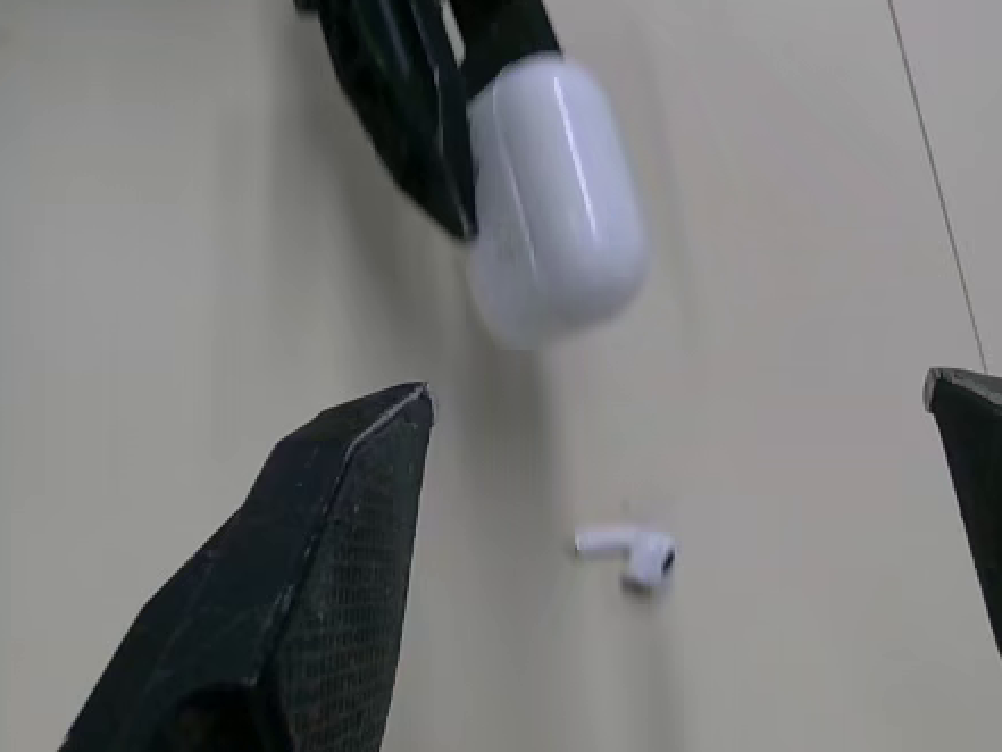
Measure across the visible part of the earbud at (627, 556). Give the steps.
Physical span: about 2.8 cm
Edges: (575, 545), (670, 566)
Apparent span = sqrt((670 - 575)^2 + (566 - 545)^2) = 97 px
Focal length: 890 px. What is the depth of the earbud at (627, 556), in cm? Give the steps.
Depth = focal length * physical span / apparent span = 890 * 2.8 / 97 = 25.7 cm
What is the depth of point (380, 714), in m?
0.080
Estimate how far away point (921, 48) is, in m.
0.407
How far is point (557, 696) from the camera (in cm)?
22.8
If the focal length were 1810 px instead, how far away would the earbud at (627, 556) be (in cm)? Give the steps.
Depth = focal length * physical span / apparent span = 1810 * 2.8 / 97 = 52.2 cm
